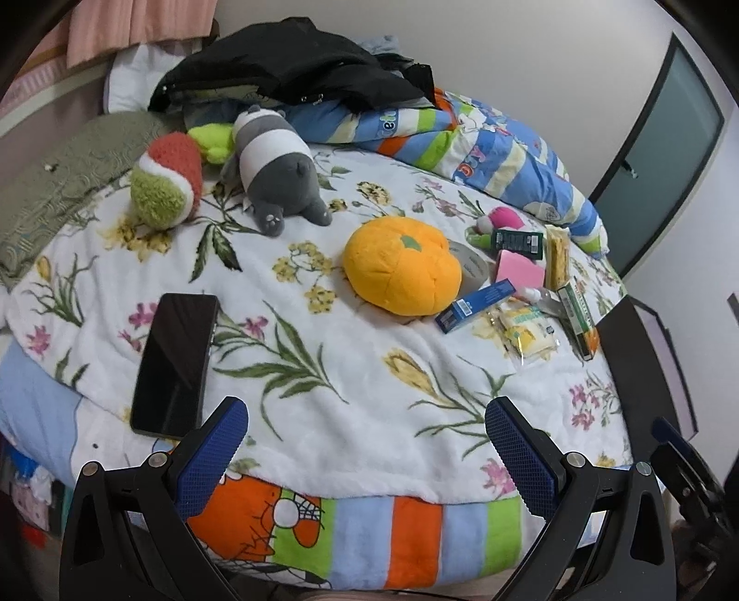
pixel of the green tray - Green tray not visible.
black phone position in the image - x=176, y=365
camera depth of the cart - No cart in view.
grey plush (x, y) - x=277, y=171
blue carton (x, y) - x=476, y=305
